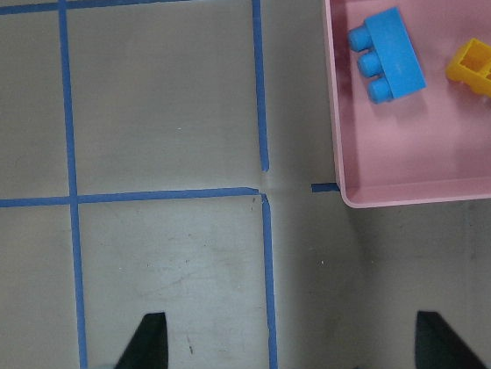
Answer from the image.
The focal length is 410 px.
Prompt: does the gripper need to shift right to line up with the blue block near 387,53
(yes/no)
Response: Yes

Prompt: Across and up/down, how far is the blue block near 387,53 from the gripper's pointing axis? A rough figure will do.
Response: Right by 0.12m; up by 0.15m

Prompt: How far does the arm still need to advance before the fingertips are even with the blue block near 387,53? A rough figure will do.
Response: Roughly 0.31m

